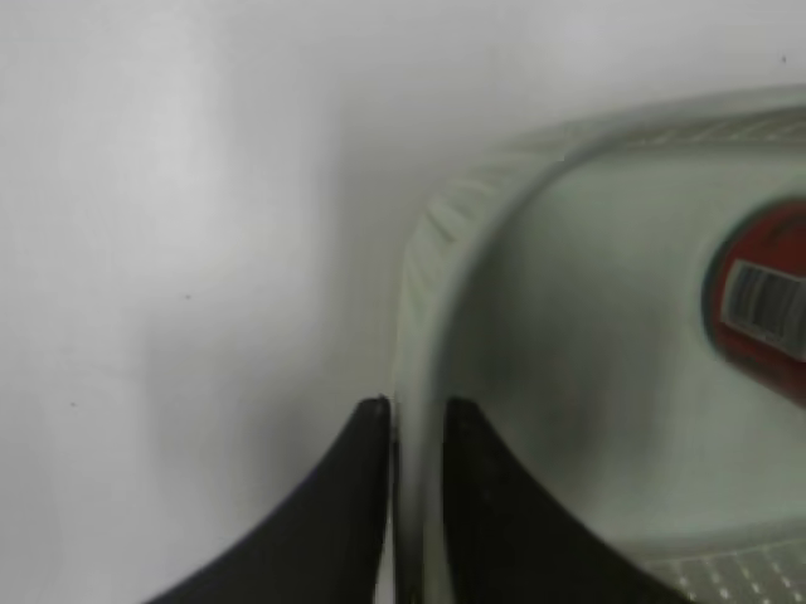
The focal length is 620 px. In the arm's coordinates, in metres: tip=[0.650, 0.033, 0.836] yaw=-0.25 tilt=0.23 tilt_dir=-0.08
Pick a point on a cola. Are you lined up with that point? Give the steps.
Cola: pixel (762, 303)
Going straight down, the gripper lands at: (368, 335)
Offset right in the image ≈ 0.095 m
Offset up in the image ≈ 0.016 m
Image right, in the arm's axes = (cos(yaw), sin(yaw)) = (cos(-0.25), sin(-0.25)) = (0.969, -0.247)
Image up, in the arm's axes = (-sin(yaw), cos(yaw)) = (0.247, 0.969)
Move = offset right × image right + offset up × image up = 0.095 × (0.969, -0.247) + 0.016 × (0.247, 0.969) = (0.096, -0.008) m
Goal = tip + move = (0.650, 0.033) + (0.096, -0.008) = (0.746, 0.025) m
Length of the move = √(0.096² + (-0.008)²) = 0.096 m
Lined up (within 0.02 m)? 0.096 ≥ 0.02, so no
